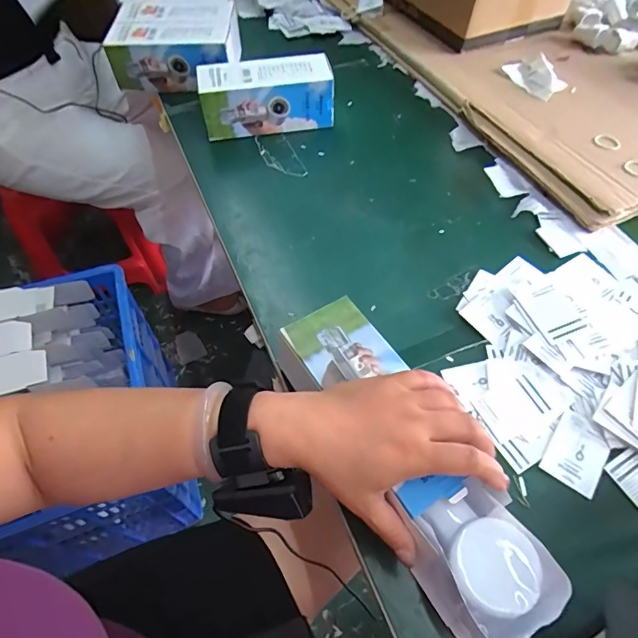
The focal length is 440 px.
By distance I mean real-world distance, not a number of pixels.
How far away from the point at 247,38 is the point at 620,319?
2.520 feet

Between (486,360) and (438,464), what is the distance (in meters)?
0.18

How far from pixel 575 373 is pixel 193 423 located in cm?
34.8

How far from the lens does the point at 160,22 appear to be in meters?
0.68

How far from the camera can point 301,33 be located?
78.9 cm

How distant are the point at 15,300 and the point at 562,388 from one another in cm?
81.3

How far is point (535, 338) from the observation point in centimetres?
43.6

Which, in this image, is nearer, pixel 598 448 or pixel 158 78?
pixel 598 448

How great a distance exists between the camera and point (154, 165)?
876 millimetres

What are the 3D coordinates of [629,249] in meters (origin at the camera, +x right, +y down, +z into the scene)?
(0.363, -0.082, 0.519)

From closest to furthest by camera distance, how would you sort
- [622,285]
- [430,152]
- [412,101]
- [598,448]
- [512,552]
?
[512,552]
[598,448]
[622,285]
[430,152]
[412,101]

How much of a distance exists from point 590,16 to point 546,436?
0.75 metres

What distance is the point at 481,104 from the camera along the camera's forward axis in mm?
634

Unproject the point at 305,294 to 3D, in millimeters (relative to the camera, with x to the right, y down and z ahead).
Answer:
(-15, -27, 488)

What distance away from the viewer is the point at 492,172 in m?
0.57

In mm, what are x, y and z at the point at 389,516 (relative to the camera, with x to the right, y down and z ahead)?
(49, 136, 306)

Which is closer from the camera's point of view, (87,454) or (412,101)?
(87,454)

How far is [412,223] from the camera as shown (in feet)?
1.78

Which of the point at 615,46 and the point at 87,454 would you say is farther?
the point at 615,46

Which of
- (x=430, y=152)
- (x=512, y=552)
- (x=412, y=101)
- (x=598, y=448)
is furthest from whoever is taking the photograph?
(x=412, y=101)

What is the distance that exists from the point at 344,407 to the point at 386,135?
47.8 centimetres

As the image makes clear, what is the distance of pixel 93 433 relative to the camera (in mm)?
309

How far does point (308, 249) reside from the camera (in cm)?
52.4
